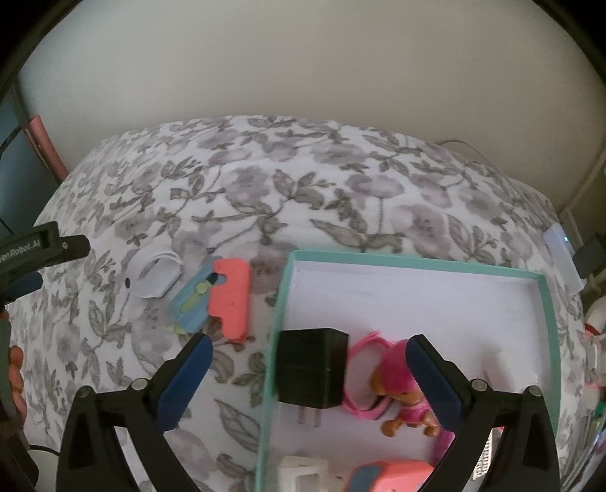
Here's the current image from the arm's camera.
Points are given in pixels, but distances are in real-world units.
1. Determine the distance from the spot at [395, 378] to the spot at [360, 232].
roughly 0.144 meters
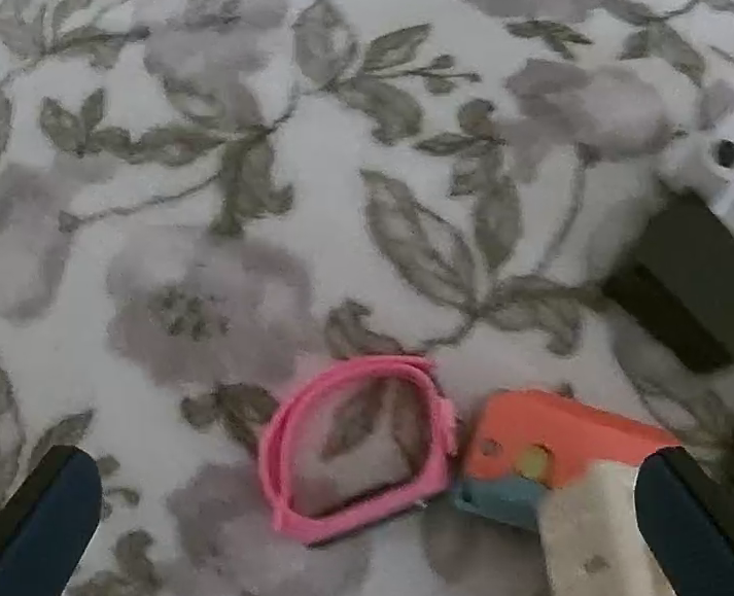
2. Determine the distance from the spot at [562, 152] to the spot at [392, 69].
roughly 0.073 meters
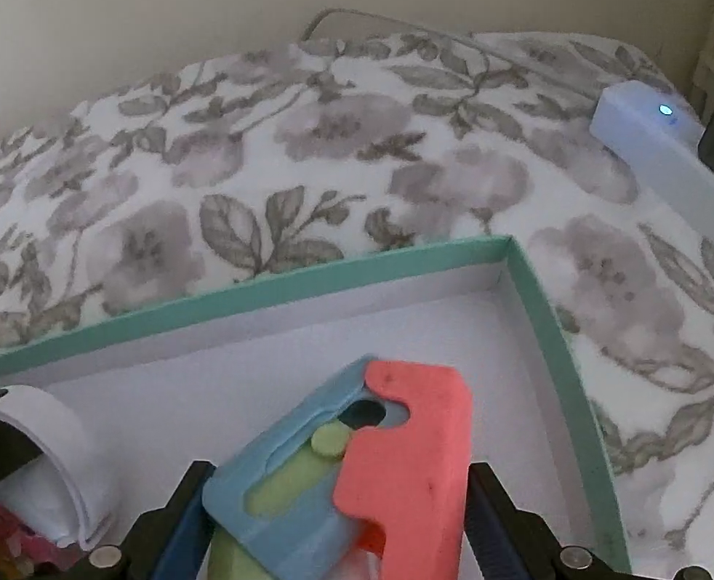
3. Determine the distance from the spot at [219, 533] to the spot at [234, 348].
roughly 0.082 meters
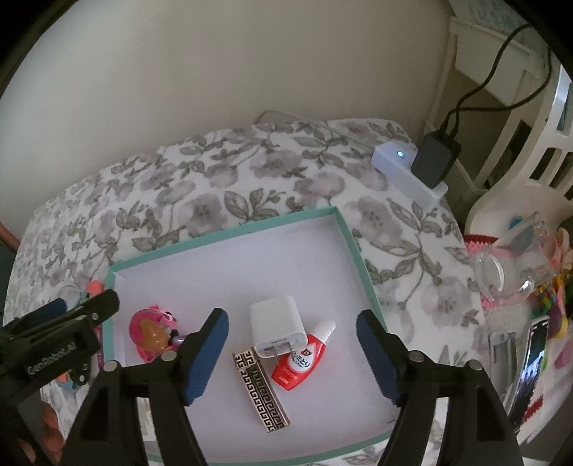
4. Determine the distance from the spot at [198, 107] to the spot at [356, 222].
roughly 0.374 meters
